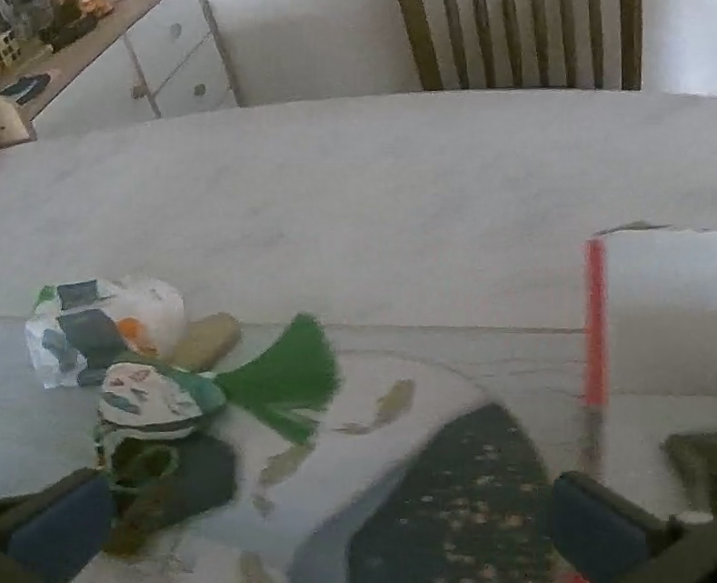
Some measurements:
Comparing how far the mat near (440, 500) and the wooden chair near (518, 0) are from the camera, the nearer is the mat.
The estimated depth of the green tassel near (284, 377) from the camera is 41.3 centimetres.
From the camera's viewpoint, the farther of the sideboard near (132, 62) and the white packet near (95, 326) is the sideboard.
Comparing how far the surface at (310, 344) and the surface at (516, 533) are from the camera, the farther is the surface at (310, 344).
The estimated depth of the dark pouch near (176, 473) from the camera is 36.4 centimetres.
